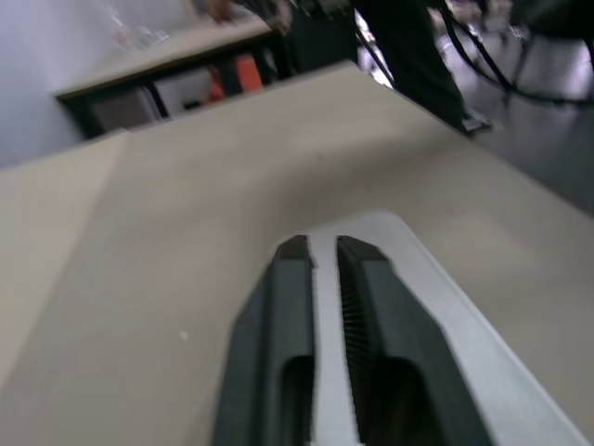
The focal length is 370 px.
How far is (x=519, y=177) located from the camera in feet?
0.921

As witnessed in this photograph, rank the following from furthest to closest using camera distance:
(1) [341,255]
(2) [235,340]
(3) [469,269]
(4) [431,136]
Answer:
(4) [431,136], (3) [469,269], (1) [341,255], (2) [235,340]

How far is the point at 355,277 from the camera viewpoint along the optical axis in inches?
2.96

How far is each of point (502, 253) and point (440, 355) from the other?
0.609ft

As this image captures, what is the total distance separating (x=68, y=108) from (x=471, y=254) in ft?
3.485

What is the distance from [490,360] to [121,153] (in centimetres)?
55.4

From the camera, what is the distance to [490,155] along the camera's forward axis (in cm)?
31.5

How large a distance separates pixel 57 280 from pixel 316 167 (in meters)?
0.254

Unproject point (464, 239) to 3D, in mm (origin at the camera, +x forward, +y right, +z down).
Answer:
(236, 110, 10)

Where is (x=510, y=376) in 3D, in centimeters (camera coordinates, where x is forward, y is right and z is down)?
(15.8, 9.4, 6.7)

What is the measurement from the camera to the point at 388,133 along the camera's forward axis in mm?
395

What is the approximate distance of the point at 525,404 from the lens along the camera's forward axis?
0.148 metres

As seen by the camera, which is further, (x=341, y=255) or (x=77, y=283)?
(x=77, y=283)

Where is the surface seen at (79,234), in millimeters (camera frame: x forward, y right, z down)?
(365, -218, 11)

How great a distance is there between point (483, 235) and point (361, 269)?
0.634 feet

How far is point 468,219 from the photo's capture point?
251 mm

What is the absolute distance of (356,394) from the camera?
0.070 metres

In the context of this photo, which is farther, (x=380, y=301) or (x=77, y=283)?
(x=77, y=283)

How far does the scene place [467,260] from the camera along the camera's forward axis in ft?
0.721

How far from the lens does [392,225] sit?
263 millimetres

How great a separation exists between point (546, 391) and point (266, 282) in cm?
14.6

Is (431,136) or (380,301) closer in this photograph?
(380,301)

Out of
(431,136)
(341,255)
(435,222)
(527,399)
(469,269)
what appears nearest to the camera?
(341,255)
